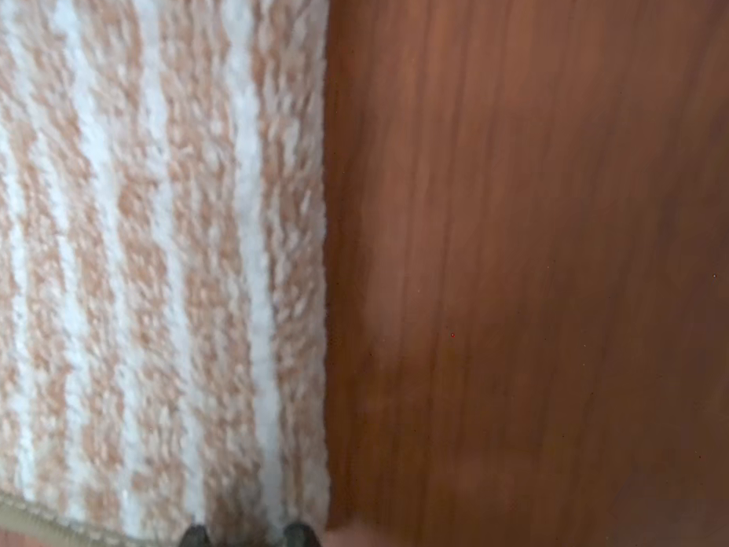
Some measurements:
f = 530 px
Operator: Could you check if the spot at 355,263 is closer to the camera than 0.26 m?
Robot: Yep
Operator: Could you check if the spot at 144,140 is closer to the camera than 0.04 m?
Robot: Nope
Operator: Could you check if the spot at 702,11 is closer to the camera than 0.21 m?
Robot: Yep
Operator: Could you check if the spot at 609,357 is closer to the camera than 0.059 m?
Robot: Nope
